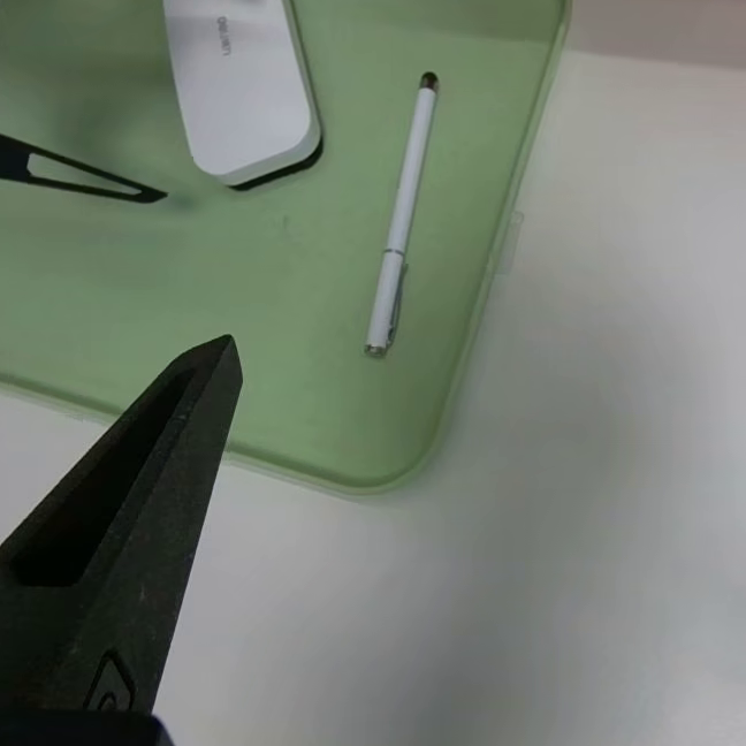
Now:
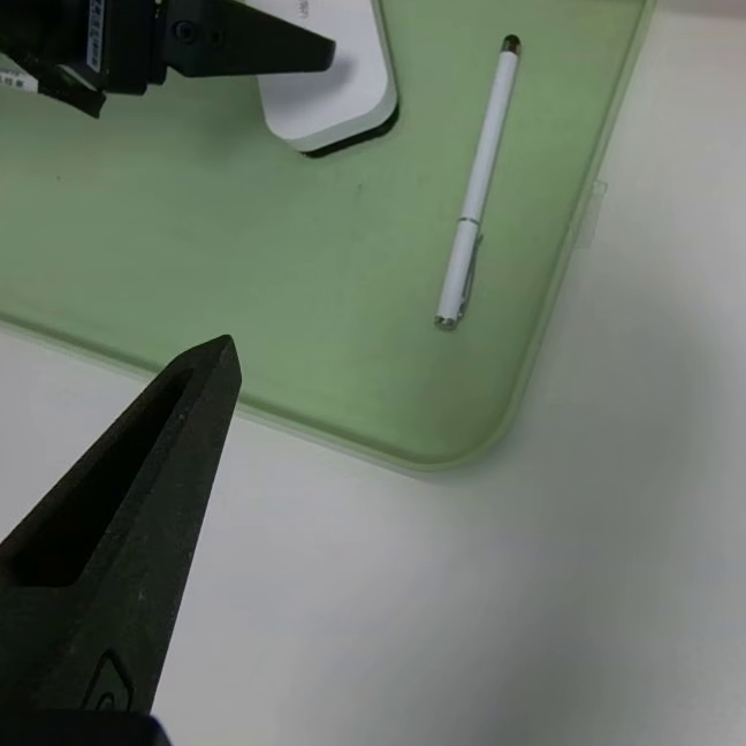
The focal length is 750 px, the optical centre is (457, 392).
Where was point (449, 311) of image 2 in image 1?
[378, 339]
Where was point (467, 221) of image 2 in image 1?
[393, 252]
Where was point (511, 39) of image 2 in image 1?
[429, 76]
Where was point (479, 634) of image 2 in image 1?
[418, 649]
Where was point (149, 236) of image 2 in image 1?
[75, 270]
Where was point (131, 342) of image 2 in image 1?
[61, 377]
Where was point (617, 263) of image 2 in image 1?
[535, 289]
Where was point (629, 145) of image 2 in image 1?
[542, 177]
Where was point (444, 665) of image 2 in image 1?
[386, 681]
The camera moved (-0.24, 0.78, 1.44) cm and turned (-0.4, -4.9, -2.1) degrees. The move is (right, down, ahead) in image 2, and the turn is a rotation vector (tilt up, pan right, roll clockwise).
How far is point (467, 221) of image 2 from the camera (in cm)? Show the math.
In image 1: (393, 252)
Lens distortion: small
Corrected for the turn = (393, 252) rotated by (0.4, 4.9, 2.1) degrees = (462, 246)
Shift in y = 246 - 221 = 25 px
Pixels from centre = 246 - 392 = -146 px
Depth = (focal length * move down - pixels from centre * move ahead) / shift = (750 * 0.78 - (-146) * 1.44) / 25 = (585 - (-210.24)) / 25 = 795.24 / 25 = 31.8 cm
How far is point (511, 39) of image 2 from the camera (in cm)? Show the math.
In image 1: (429, 76)
Lens distortion: small
Corrected for the turn = (429, 76) rotated by (0.4, 4.9, 2.1) degrees = (505, 70)
Shift in y = 70 - 39 = 31 px
Pixels from centre = 70 - 392 = -322 px
Depth = (focal length * move down - pixels from centre * move ahead) / shift = (750 * 0.78 - (-322) * 1.44) / 31 = (585 - (-463.68)) / 31 = 1048.68 / 31 = 33.8 cm
